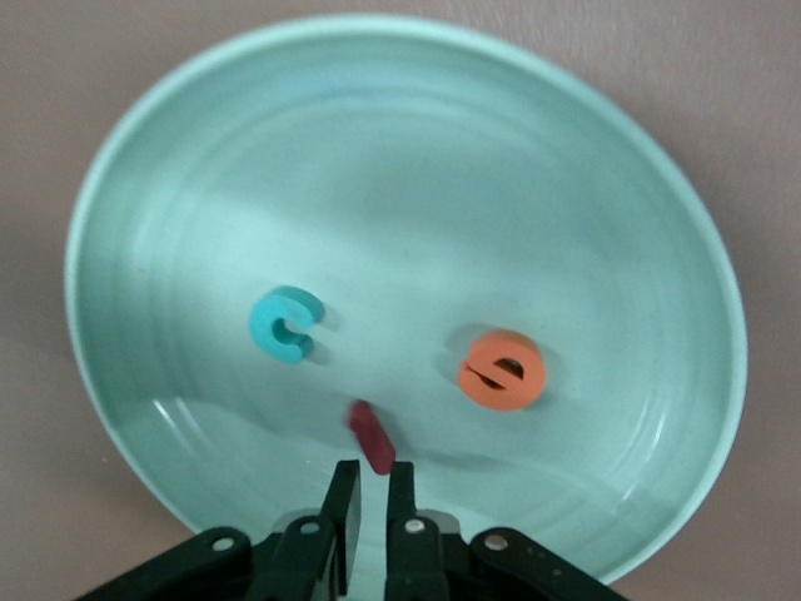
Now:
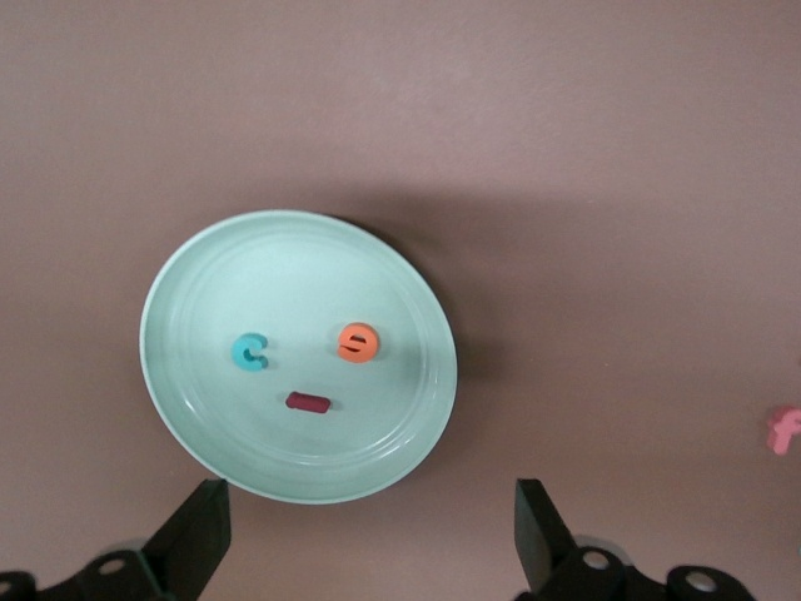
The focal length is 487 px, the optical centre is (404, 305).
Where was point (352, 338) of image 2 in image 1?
[499, 363]
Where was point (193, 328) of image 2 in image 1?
[188, 247]
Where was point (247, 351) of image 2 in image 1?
[280, 322]
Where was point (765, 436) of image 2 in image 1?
out of view
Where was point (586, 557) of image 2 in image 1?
on the gripper
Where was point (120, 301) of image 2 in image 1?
[60, 150]
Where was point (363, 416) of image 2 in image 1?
[455, 487]
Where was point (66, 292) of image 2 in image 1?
out of view
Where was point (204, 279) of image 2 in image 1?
[233, 155]
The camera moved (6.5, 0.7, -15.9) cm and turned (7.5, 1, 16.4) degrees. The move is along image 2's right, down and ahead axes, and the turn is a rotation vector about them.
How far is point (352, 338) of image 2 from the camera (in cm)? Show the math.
Same point in image 1: (499, 363)
Lens distortion: small
Corrected for the turn = (499, 363) rotated by (-7.5, -1, -16.4) degrees = (514, 399)
Disparity in x = 514 − 352 = 162 px
Pixels from centre = 514 − 404 = 110 px
Depth = (focal length × move right − pixels from centre × move ahead) ÷ disparity = (487 × 6.5 − 110 × (-15.9)) ÷ 162 = (3165.5 − (-1749)) ÷ 162 = 4914.5 ÷ 162 = 30.3 cm
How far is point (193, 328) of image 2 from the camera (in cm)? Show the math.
Same point in image 1: (188, 247)
Lens distortion: small
Corrected for the turn = (188, 247) rotated by (-7.5, -1, -16.4) degrees = (179, 375)
Disparity in y = 375 − 328 = 47 px
Pixels from centre = 375 − 305 = 70 px
Depth = (focal length × move down − pixels from centre × move ahead) ÷ disparity = (487 × 0.7 − 70 × (-15.9)) ÷ 47 = (340.9 − (-1113)) ÷ 47 = 1453.9 ÷ 47 = 30.9 cm
